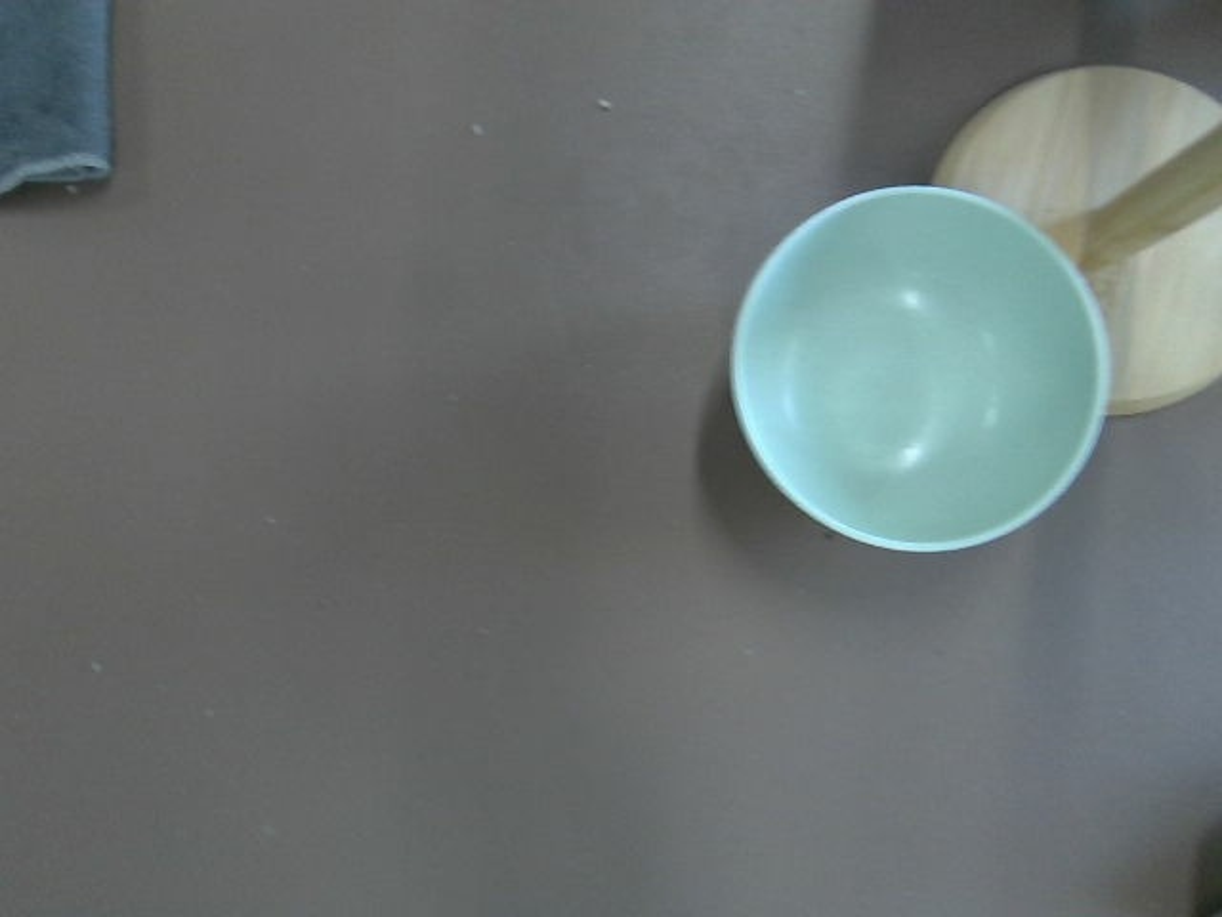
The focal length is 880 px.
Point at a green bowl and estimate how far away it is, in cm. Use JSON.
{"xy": [919, 362], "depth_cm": 36.5}
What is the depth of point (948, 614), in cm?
36.5
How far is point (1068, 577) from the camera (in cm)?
36.6
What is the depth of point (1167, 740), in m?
0.359
